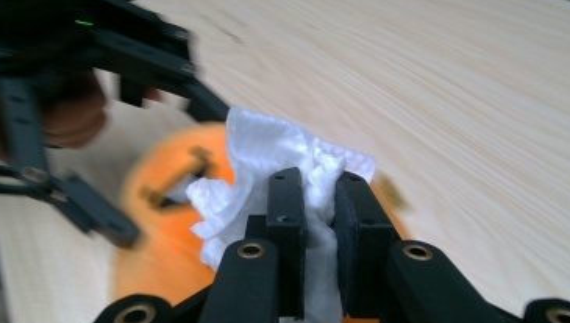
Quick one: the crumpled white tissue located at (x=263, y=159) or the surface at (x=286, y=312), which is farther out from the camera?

The crumpled white tissue located at (x=263, y=159)

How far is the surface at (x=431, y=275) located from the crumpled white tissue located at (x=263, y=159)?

Around 61mm

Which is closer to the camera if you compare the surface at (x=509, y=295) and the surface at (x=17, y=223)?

The surface at (x=509, y=295)

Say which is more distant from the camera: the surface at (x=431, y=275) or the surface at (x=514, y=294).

The surface at (x=514, y=294)

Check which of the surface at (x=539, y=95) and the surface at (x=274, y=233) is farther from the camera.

The surface at (x=539, y=95)

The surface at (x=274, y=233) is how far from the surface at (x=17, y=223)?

Around 246mm

